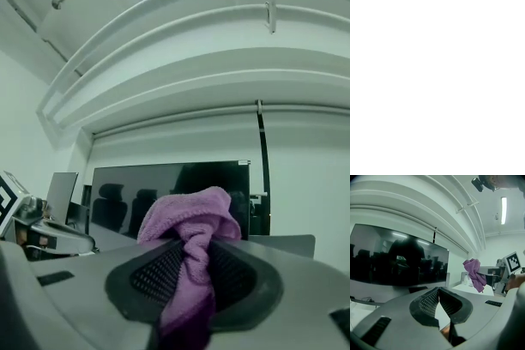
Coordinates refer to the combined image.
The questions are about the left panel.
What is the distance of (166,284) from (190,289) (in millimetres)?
26

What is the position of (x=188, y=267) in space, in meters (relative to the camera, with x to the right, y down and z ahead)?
(0.009, 0.079, 0.097)

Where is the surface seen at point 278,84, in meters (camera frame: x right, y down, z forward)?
(0.571, -0.526, 0.499)

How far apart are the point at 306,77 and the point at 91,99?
1.760 meters

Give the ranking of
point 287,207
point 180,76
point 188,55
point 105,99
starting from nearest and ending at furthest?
point 287,207, point 188,55, point 180,76, point 105,99

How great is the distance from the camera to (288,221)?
0.498m

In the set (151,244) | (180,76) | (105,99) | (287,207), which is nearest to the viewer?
(151,244)

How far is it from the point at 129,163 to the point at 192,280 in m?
1.056

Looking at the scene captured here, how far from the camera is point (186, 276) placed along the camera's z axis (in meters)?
0.097

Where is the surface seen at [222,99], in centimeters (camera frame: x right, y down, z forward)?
(29.5, -49.7, 72.7)

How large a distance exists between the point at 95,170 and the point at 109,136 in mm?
897

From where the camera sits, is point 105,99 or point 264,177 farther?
point 105,99

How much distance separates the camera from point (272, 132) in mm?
625

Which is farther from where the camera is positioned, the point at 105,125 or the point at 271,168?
the point at 105,125

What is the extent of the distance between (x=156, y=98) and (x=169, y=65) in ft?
0.819

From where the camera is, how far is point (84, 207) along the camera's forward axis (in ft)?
2.508

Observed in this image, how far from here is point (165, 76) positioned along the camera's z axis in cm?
81.8

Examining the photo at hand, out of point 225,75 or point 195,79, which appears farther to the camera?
point 195,79

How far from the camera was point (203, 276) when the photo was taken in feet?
0.303

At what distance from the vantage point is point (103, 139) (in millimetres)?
1340

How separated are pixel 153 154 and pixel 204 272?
3.057 ft

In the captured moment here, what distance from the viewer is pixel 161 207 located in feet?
0.359

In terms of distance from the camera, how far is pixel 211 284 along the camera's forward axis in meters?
0.093
